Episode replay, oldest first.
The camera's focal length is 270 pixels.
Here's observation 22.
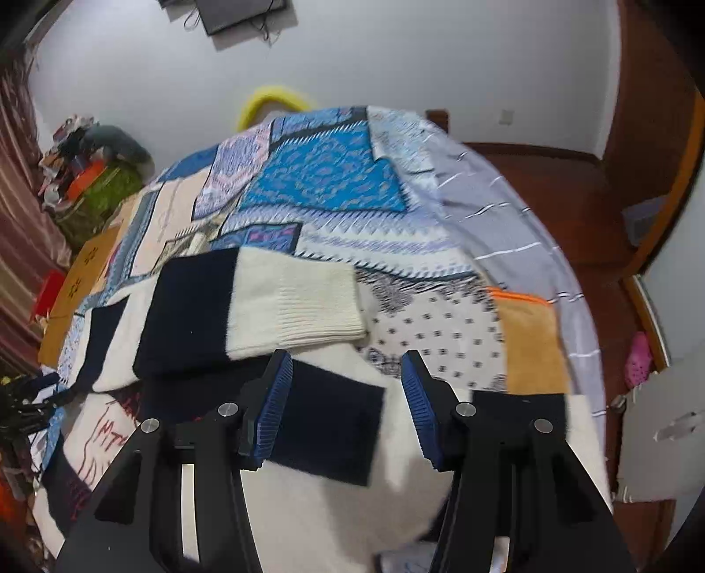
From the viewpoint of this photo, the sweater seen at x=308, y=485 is 16.2 cm away.
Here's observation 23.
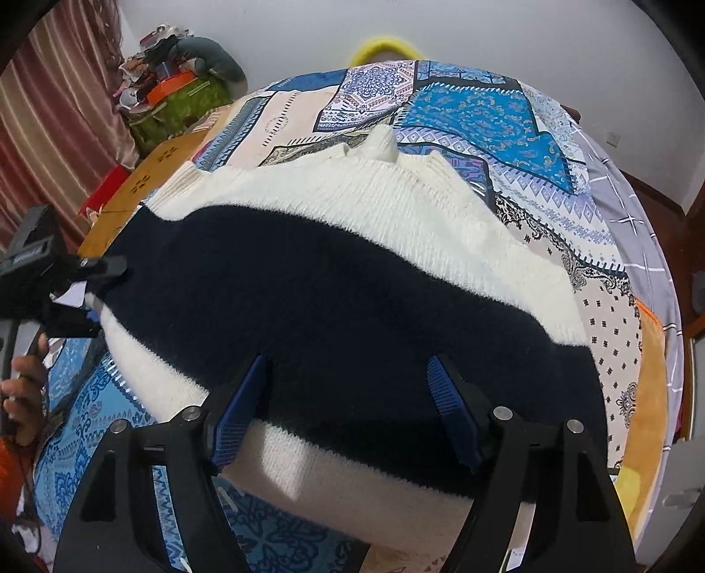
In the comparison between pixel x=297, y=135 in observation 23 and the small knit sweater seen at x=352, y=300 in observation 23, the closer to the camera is the small knit sweater seen at x=352, y=300 in observation 23.
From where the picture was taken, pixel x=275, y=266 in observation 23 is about 13.8 cm away.
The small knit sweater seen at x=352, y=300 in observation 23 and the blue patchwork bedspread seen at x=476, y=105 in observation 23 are 47.4 cm apart.
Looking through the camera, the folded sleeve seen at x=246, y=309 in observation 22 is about 23.1 cm away.
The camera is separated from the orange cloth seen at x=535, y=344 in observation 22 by 24.2 cm.
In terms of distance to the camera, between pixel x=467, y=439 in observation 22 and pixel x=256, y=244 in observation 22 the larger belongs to pixel x=256, y=244 in observation 22.
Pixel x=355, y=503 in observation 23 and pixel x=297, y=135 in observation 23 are 53.4 cm apart.
